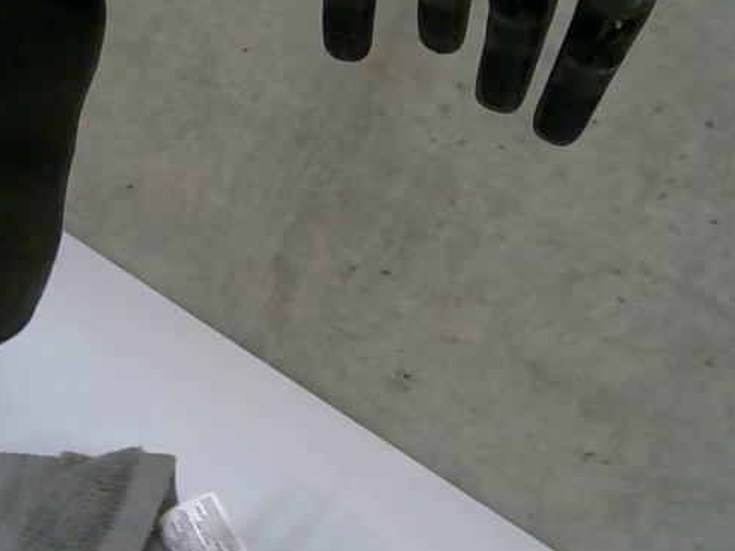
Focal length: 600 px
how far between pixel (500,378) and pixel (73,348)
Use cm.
43.2 centimeters.
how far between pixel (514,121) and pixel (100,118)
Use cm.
51.7 centimeters.
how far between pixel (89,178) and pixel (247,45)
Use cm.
27.7 centimeters.
